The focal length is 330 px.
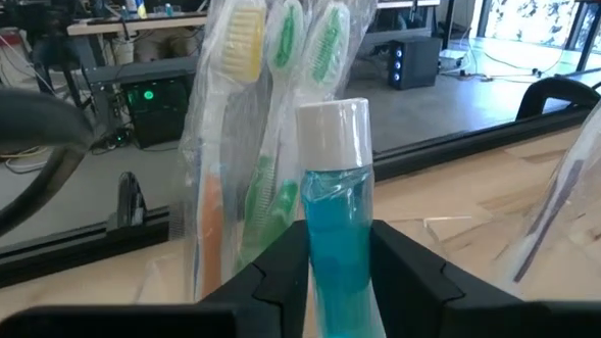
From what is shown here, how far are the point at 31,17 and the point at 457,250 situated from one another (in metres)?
3.956

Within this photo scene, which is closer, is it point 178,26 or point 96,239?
point 96,239

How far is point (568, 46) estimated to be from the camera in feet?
12.819

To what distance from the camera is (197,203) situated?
128mm

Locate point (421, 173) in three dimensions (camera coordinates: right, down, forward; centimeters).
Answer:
(13.0, 0.4, 34.9)

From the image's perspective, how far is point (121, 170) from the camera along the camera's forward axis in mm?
2320

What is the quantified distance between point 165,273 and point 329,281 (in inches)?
7.38

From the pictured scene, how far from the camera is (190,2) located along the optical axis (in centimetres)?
295.0

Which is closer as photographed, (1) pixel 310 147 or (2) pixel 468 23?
(1) pixel 310 147

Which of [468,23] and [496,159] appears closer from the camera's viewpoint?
[496,159]

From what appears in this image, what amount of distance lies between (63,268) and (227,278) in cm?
19.2

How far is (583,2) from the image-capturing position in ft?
10.754

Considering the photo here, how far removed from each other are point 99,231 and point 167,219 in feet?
0.164

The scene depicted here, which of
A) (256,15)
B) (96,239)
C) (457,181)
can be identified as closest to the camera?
(256,15)

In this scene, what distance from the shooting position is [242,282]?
0.065 meters

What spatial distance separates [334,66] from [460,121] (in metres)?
2.950

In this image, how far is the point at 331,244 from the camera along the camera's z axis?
9.2cm

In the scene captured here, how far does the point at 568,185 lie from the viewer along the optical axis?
0.142 metres

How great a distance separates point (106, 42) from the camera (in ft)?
8.699

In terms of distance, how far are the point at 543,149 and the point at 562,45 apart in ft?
16.079

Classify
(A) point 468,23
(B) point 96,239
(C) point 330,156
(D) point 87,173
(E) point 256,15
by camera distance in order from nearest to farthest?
(C) point 330,156
(E) point 256,15
(B) point 96,239
(D) point 87,173
(A) point 468,23

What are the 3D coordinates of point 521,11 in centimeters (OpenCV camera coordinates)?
(298.4, -211.8, 431.5)

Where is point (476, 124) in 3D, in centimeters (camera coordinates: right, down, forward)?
(143.3, -36.6, 264.0)
